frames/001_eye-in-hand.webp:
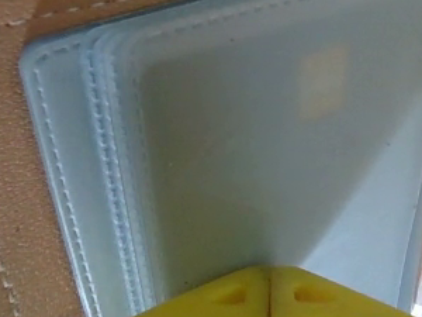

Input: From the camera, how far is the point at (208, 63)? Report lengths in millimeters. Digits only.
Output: 69
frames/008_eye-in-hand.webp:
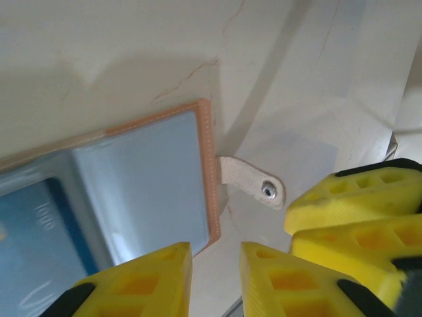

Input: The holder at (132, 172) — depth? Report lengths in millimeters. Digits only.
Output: 120
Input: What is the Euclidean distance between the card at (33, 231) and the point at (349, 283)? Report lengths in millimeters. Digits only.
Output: 107
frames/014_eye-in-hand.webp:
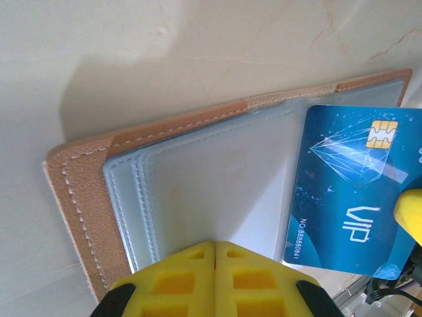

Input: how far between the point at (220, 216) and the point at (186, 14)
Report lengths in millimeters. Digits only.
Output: 62
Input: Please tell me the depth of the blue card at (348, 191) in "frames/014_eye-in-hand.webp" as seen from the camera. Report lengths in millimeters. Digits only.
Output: 102
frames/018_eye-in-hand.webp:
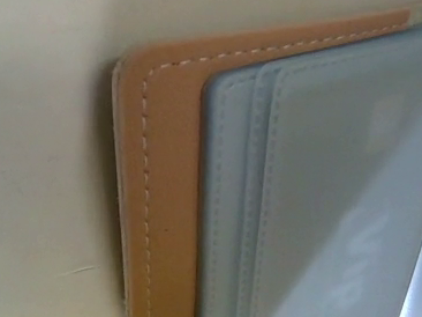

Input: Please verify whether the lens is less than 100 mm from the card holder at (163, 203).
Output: Yes.
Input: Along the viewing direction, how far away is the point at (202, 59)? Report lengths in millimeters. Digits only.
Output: 66
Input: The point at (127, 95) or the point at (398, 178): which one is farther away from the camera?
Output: point at (398, 178)
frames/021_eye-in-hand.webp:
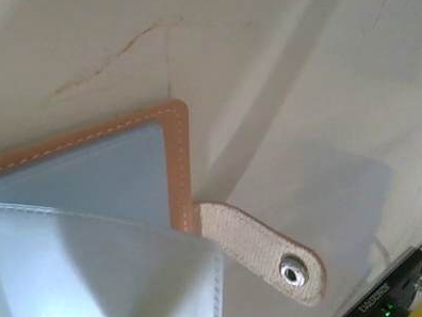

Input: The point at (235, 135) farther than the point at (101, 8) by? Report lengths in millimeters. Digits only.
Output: 53
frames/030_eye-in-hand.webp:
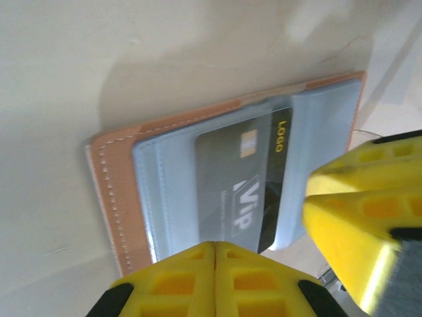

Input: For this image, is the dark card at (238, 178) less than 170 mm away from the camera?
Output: Yes.
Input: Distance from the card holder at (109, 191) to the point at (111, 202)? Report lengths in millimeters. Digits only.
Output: 4
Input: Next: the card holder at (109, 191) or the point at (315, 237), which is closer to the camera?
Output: card holder at (109, 191)
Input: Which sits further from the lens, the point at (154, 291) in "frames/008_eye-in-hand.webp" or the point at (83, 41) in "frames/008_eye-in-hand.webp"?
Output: point at (83, 41) in "frames/008_eye-in-hand.webp"
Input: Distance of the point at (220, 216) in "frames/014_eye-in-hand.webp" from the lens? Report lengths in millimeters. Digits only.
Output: 89
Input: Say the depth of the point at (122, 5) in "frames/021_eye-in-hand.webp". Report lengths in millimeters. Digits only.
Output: 105
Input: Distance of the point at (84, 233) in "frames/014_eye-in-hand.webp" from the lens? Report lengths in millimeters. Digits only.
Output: 70
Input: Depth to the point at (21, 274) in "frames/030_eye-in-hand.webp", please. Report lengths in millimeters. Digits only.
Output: 78
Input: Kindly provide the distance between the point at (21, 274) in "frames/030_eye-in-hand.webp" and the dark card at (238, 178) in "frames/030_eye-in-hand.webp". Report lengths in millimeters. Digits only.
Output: 81
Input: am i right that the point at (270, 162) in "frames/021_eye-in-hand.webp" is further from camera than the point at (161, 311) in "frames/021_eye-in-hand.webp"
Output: Yes.
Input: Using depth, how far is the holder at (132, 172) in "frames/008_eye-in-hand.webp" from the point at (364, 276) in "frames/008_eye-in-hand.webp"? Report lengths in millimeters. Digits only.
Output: 99
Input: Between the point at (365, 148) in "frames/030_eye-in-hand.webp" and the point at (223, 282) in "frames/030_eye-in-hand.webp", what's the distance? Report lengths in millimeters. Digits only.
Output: 98
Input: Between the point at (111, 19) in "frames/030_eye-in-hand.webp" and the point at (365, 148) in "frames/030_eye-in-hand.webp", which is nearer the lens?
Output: point at (111, 19) in "frames/030_eye-in-hand.webp"
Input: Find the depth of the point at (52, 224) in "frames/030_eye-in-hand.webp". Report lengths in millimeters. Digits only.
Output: 78
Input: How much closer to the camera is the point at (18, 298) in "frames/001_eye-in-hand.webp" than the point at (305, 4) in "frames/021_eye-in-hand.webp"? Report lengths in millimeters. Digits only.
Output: 76
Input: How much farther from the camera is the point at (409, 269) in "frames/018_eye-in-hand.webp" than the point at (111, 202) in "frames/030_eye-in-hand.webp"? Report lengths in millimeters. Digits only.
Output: 44
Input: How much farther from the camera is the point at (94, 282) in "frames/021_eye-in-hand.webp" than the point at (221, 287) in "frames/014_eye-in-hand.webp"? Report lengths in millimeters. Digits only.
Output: 20
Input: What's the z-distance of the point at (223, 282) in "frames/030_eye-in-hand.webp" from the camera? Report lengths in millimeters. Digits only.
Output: 64
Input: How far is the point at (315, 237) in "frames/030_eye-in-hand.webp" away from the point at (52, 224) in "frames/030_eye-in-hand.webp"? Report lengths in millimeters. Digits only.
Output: 97
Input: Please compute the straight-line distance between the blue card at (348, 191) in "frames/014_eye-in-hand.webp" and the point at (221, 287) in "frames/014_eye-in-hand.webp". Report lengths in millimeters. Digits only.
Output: 68
